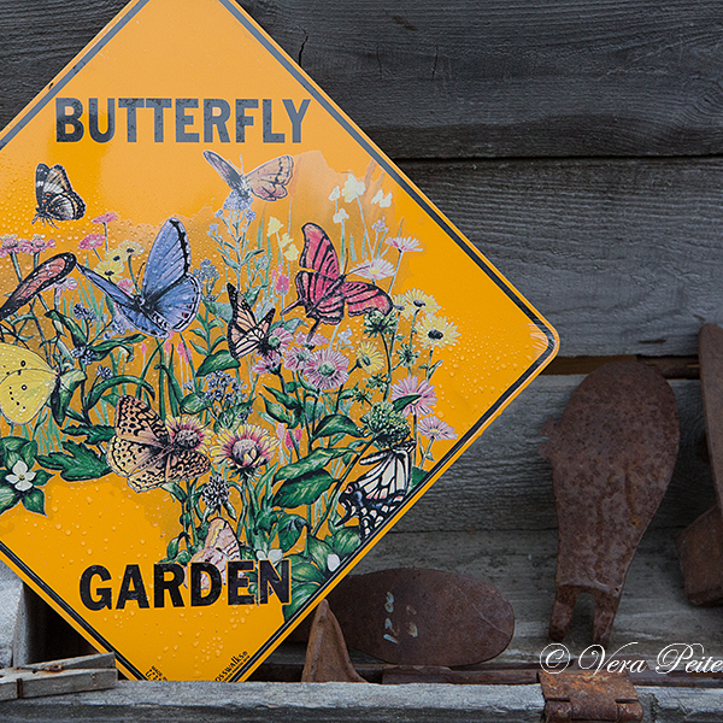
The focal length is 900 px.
How far off is the rusty metal object at 606,482 from whoever took this picture?
a: 12.2 centimeters b: 106.5 centimeters c: 51.7 centimeters d: 25.1 centimeters
c
gripper aperture needed for the rusty metal object at 606,482?
a: 7.5 centimeters b: 13.2 centimeters
a
How long do you think the rusty metal object at 606,482 is?
a: 16.5 centimeters b: 30.9 centimeters
a
